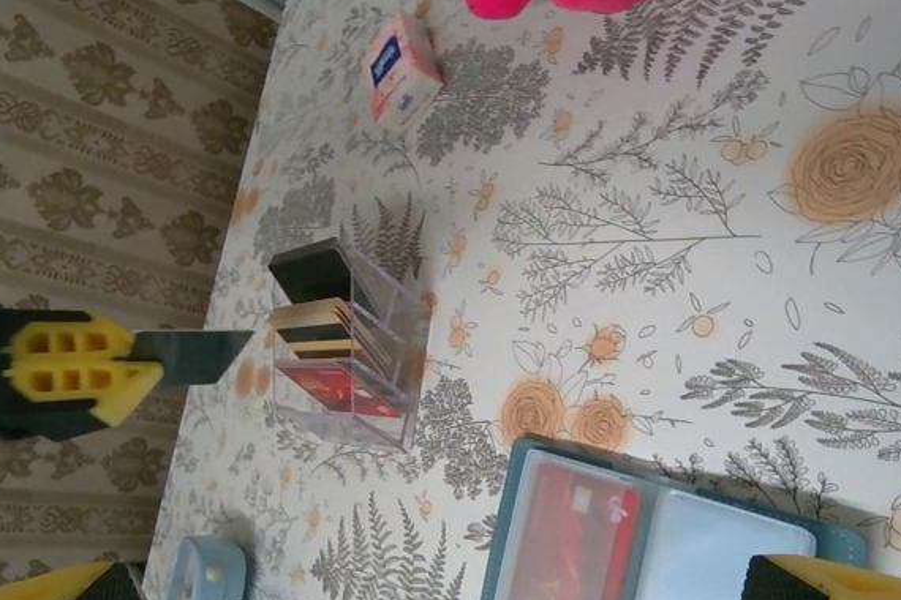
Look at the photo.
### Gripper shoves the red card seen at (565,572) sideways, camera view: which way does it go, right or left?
Right

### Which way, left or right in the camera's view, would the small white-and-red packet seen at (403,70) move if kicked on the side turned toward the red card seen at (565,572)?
Left

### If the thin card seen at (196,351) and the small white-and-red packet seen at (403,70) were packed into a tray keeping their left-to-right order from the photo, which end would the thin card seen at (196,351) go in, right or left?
Left

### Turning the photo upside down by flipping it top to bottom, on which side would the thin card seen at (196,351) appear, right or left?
Left

